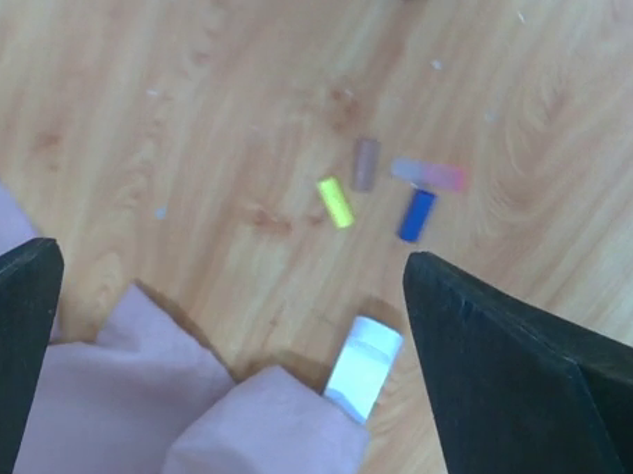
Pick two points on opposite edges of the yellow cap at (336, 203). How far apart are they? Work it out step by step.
True size ~ 3.1 cm
Edge pixels: (325, 179), (347, 226)
Size in pixels = sqrt((347 - 325)**2 + (226 - 179)**2) = 52 px
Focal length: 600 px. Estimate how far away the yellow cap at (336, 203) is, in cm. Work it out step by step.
Distance from the camera = focal length * true size / size in pixels = 600 * 3.1 / 52 = 35.8 cm
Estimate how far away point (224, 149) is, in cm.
39.3
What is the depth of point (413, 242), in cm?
35.2
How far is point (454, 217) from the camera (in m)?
0.341
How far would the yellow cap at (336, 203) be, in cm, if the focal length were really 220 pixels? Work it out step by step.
Distance from the camera = focal length * true size / size in pixels = 220 * 3.1 / 52 = 13.1 cm
